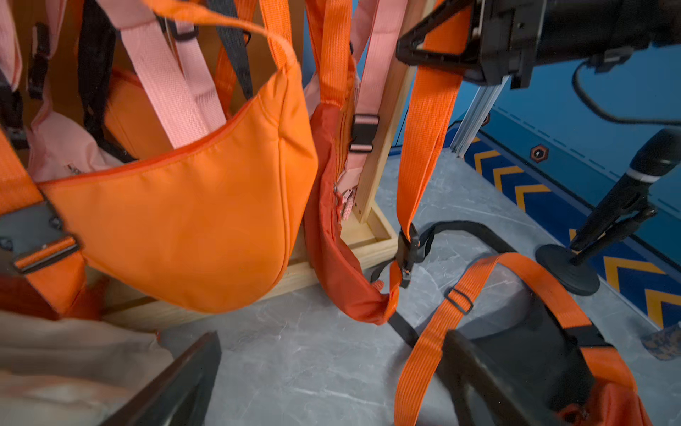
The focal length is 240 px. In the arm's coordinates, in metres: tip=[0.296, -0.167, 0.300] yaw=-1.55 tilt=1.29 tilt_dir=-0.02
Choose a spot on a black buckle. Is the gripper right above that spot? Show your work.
Black buckle: pixel (365, 121)
Going straight down, the gripper lands: below the image
Gap right in the image ≈ 0.060 m
Gap up in the image ≈ 0.329 m
Image right, in the arm's axes = (cos(yaw), sin(yaw)) = (cos(-1.55), sin(-1.55)) = (0.021, -1.000)
Image up, in the arm's axes = (-sin(yaw), cos(yaw)) = (1.000, 0.021)
Move = gap right · image right + gap up · image up = 0.060 · (0.021, -1.000) + 0.329 · (1.000, 0.021) = (0.330, -0.053) m
New position = tip + move = (0.296, -0.167) + (0.330, -0.053) = (0.626, -0.220) m
Length of the move = √(0.330² + (-0.053)²) = 0.334 m
Lined up (within 0.02 m)? 0.334 ≥ 0.02, so no
